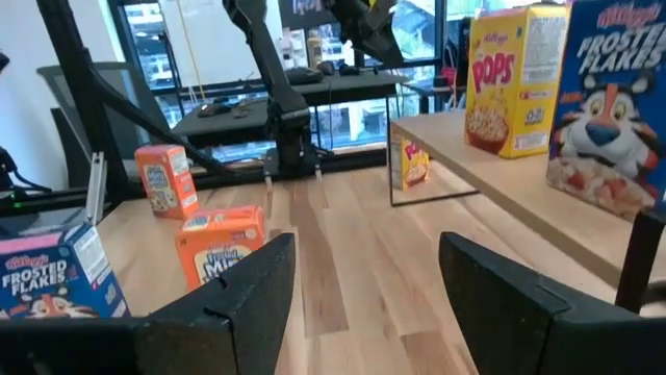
<question>Would the centre of the photo get closer to the blue cereal box near [607, 165] if the blue cereal box near [607, 165] were nudged slightly rightward? Answer in JSON.</question>
<answer>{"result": "no"}</answer>
<question>Which side edge, left or right, could the blue cereal box near [607, 165] reach only after the longer sideways trip? Answer in JSON.</question>
<answer>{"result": "left"}</answer>
